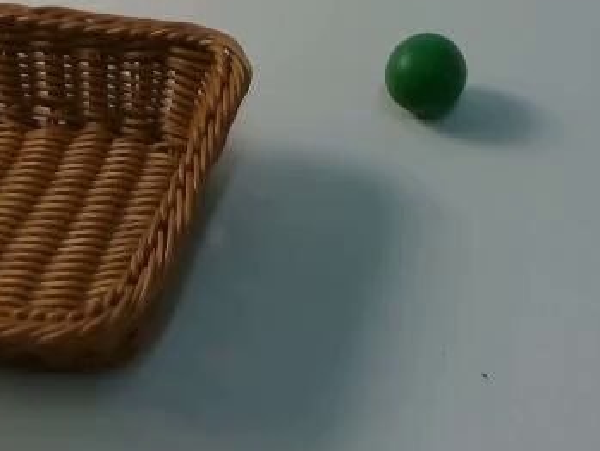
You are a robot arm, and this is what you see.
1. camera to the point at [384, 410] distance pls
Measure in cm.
45 centimetres or so.
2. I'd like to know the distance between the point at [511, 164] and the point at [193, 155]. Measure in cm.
Best guess: 17 centimetres.
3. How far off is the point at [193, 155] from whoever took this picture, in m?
Depth: 0.48 metres.
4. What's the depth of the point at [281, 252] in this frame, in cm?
51 centimetres.
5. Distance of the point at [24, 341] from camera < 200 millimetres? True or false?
false
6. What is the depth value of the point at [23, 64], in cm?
Roughly 56 centimetres.
